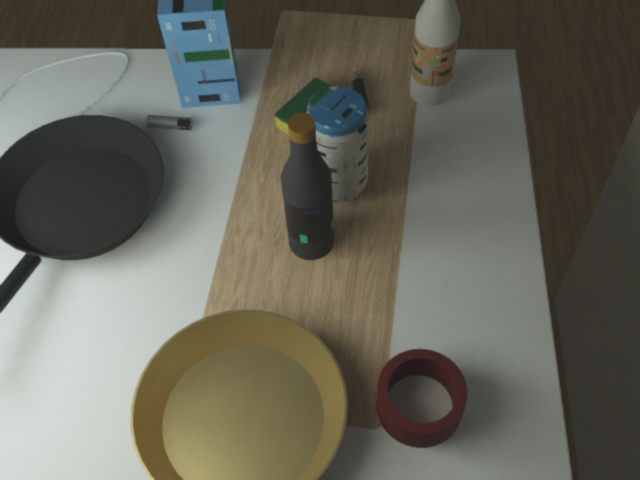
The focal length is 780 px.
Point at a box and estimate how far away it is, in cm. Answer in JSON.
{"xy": [200, 51], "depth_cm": 108.4}
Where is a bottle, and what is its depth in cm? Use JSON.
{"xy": [307, 192], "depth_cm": 89.9}
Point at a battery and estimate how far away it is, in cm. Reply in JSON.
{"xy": [169, 122], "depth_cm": 113.8}
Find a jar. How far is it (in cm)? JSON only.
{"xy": [342, 138], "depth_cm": 95.6}
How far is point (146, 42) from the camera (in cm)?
243.3
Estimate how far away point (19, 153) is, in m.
1.093
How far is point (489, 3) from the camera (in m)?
2.473
